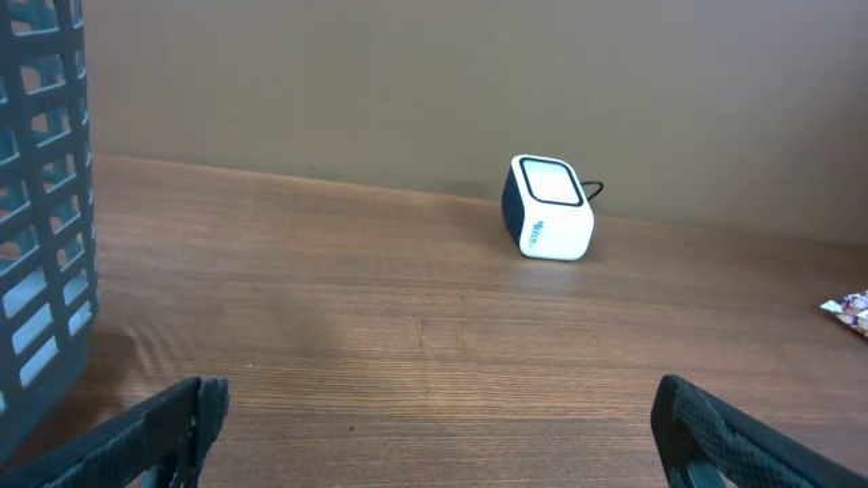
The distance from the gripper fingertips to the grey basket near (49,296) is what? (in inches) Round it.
~9 in

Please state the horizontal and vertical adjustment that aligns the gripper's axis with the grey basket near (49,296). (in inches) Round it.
8 in to the left, 2 in down

